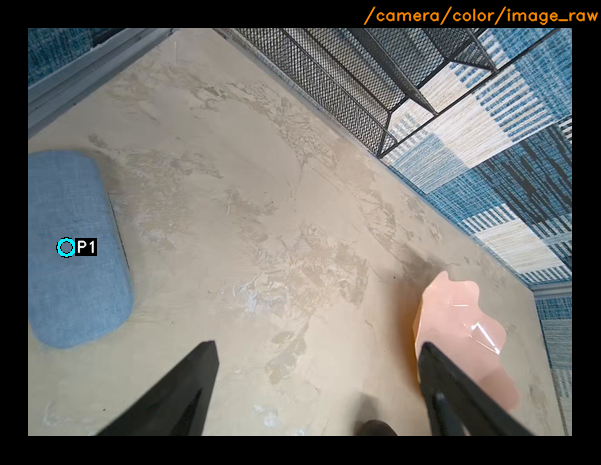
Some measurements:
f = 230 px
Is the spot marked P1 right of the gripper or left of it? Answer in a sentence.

Horizontally, the spot marked P1 is offset from the gripper to the left.

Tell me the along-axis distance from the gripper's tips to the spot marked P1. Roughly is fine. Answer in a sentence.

In the pointing direction, the distance still to close between the jaws and the spot marked P1 is 95 millimetres.

